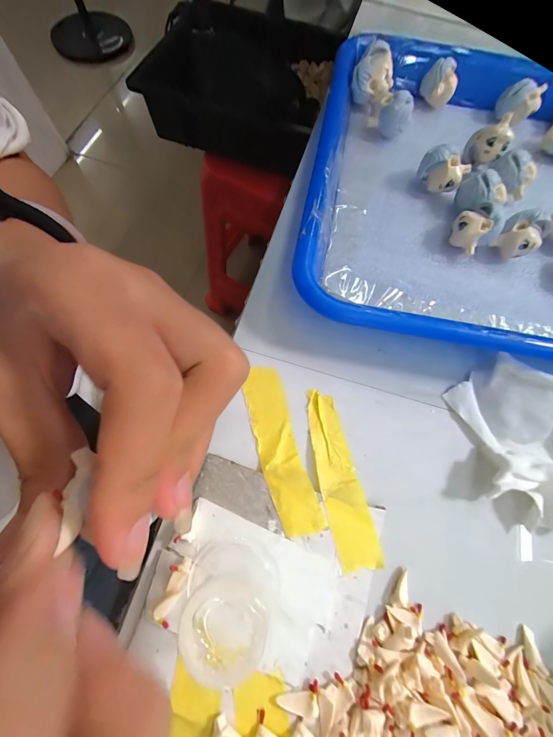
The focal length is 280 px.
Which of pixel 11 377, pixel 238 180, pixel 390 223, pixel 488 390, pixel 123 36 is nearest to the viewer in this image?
pixel 11 377

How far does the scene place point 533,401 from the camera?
0.15 meters

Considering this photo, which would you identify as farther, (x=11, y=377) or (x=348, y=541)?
(x=348, y=541)

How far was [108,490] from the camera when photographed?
0.06 m

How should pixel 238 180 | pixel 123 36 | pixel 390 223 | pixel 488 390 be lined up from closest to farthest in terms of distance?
pixel 488 390 → pixel 390 223 → pixel 238 180 → pixel 123 36

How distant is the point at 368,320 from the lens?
0.14 m

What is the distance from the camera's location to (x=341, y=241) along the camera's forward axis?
0.18 m

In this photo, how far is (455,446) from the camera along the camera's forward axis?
0.15m

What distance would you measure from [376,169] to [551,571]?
0.25 m

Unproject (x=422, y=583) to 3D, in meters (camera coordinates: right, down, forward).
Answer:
(0.072, 0.107, 0.139)

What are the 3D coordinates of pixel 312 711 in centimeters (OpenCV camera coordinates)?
(1.4, 13.1, 10.7)

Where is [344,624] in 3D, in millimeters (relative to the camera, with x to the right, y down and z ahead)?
(29, 109, 120)

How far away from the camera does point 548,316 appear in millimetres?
170

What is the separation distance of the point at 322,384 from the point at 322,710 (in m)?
0.13

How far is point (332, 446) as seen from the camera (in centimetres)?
14.6

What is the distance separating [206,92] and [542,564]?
806 millimetres

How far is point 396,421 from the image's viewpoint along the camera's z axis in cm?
15.4

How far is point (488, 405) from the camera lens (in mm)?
153

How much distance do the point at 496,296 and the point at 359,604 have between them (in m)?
0.19

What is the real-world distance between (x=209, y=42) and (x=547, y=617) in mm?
848

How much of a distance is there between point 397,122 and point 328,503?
0.825 feet

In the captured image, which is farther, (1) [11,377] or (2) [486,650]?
(2) [486,650]

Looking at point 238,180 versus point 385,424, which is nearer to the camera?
point 385,424
